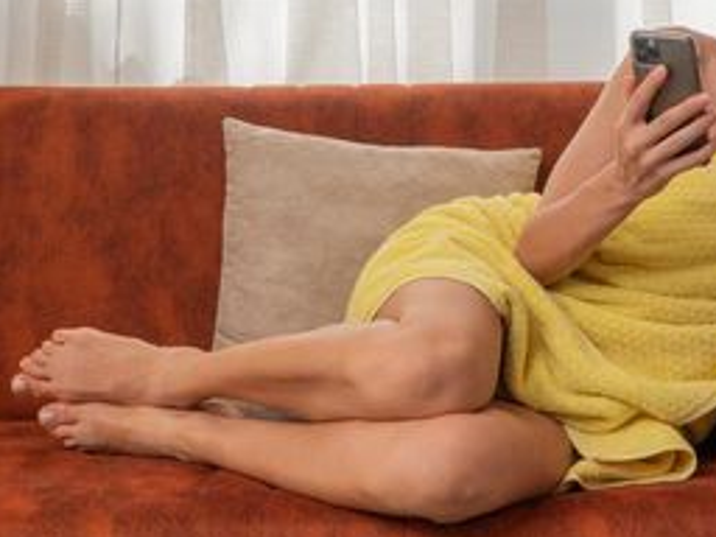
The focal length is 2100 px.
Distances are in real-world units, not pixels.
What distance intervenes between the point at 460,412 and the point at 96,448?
1.69 ft

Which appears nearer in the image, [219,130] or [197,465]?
[197,465]

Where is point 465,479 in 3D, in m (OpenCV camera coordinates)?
(0.12, 0.24, 2.34)

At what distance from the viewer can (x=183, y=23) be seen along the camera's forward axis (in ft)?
11.6

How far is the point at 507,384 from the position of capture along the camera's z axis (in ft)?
8.68

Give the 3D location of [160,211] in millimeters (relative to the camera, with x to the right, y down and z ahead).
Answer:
(-296, -86, 3154)

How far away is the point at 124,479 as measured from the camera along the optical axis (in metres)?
2.53

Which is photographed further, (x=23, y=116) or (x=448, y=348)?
(x=23, y=116)

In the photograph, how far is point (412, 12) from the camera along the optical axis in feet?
11.4

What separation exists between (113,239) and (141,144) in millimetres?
151

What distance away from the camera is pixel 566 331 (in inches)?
105

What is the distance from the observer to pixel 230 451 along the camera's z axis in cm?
257

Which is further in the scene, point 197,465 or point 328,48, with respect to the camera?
point 328,48

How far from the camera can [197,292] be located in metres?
3.13

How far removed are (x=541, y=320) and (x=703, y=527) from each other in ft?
1.36

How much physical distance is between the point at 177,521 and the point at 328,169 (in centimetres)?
79

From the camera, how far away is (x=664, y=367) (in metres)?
2.68

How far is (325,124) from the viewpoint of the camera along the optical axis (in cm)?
317

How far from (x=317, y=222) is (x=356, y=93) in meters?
0.29

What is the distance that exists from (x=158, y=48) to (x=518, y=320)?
1135 millimetres

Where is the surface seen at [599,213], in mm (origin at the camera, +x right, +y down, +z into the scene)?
(301, -68, 2603)
